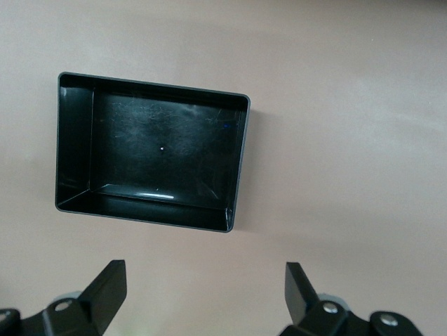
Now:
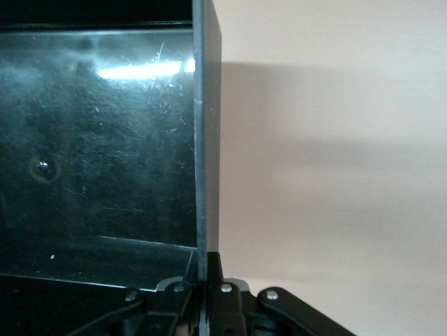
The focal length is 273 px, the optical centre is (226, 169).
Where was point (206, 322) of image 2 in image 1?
moved
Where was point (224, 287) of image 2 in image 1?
on the gripper
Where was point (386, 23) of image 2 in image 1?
[252, 65]
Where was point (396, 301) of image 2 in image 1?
[255, 231]
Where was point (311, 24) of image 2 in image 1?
[214, 60]
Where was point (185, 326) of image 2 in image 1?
on the gripper
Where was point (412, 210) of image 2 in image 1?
[265, 171]
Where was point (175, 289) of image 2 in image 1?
on the gripper
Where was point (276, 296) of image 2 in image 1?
on the gripper
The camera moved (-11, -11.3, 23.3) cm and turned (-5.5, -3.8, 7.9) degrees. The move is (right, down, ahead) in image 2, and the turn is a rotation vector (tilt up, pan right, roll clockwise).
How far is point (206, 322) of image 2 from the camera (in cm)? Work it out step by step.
Same point in image 1: it moved, so can't triangulate
Estimated depth ≈ 13.2 cm
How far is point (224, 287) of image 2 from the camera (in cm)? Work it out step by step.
Same point in image 1: it moves with the camera, so can't triangulate
Estimated depth ≈ 11.8 cm
